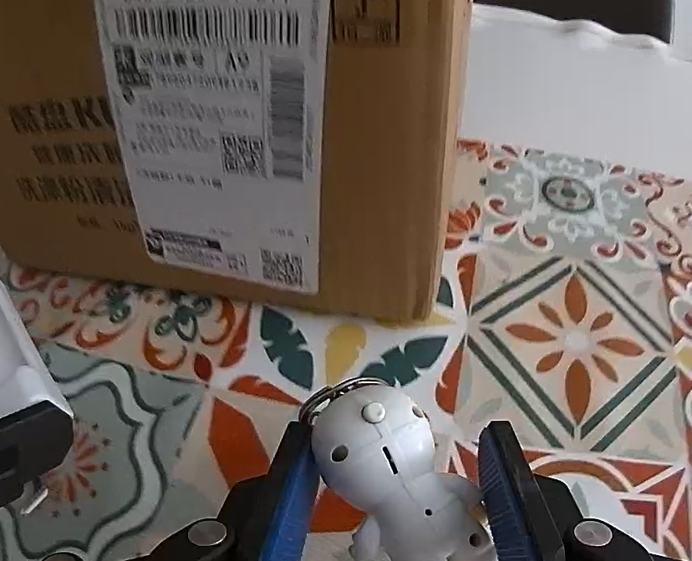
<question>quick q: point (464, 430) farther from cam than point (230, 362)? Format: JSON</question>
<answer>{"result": false}</answer>
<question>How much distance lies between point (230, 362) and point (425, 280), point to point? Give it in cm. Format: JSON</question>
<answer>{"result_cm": 8.4}</answer>
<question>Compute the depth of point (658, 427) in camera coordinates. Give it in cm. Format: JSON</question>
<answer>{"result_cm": 16.3}</answer>
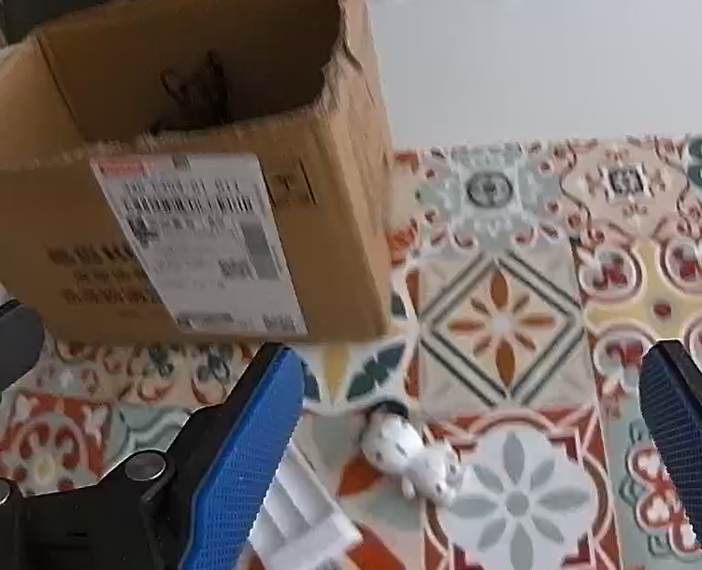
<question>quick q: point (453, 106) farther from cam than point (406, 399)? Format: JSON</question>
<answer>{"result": true}</answer>
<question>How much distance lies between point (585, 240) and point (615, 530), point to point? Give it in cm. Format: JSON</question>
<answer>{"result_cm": 17.5}</answer>
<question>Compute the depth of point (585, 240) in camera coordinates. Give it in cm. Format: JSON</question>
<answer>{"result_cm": 32.9}</answer>
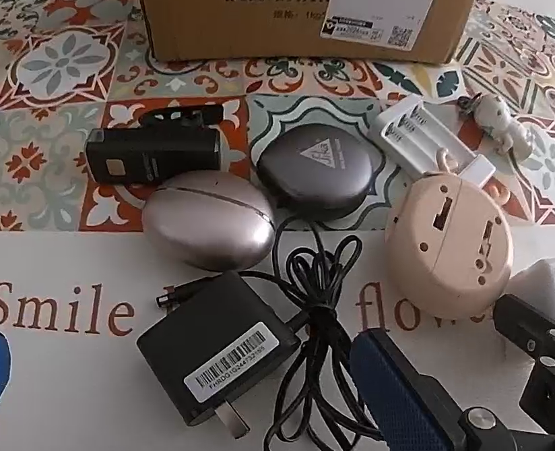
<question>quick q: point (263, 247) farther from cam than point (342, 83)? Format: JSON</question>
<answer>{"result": false}</answer>
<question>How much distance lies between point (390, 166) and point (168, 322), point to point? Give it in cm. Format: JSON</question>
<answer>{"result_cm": 16.1}</answer>
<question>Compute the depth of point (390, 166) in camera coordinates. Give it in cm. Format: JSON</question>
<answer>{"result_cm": 24.6}</answer>
